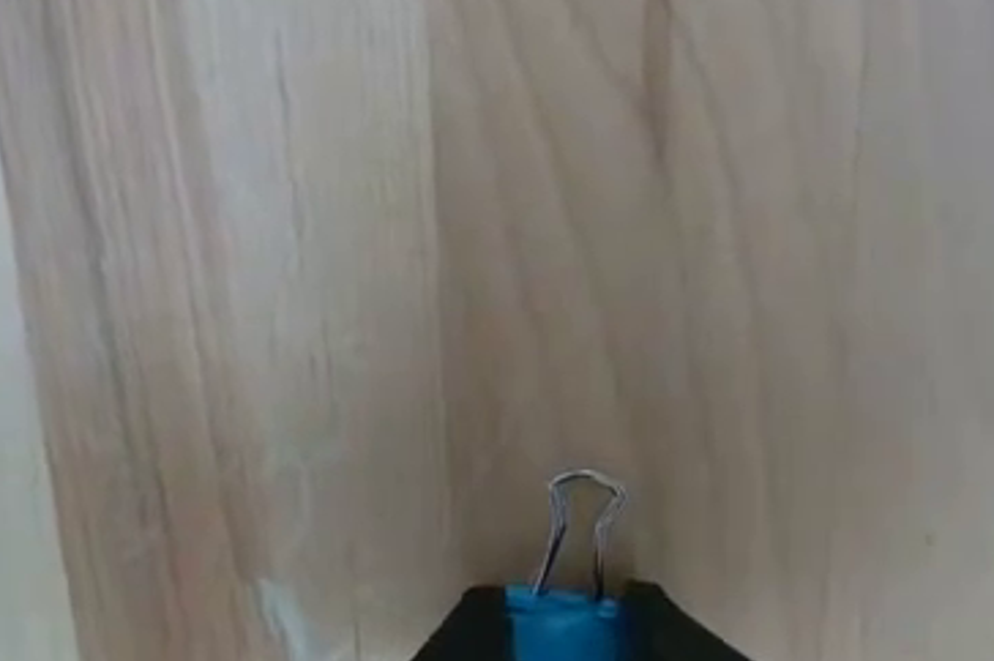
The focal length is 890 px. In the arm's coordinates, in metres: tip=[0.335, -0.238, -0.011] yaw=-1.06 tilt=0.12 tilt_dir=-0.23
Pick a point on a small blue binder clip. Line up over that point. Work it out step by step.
Small blue binder clip: pixel (563, 626)
Where the gripper would land: (550, 617)
Error right in the image ≈ 0.001 m
Error up in the image ≈ 0.003 m
Image right, in the arm's axes = (cos(yaw), sin(yaw)) = (cos(-1.06), sin(-1.06)) = (0.489, -0.872)
Image up, in the arm's axes = (-sin(yaw), cos(yaw)) = (0.872, 0.489)
Move = error right × image right + error up × image up = 0.001 × (0.489, -0.872) + 0.003 × (0.872, 0.489) = (0.003, 0.001) m
Target = tip + move = (0.335, -0.238) + (0.003, 0.001) = (0.338, -0.237) m
Distance to move = √(0.003² + 0.001²) = 0.003 m
Lined up to begin with (within 0.02 m)? 0.003 < 0.02, so yes
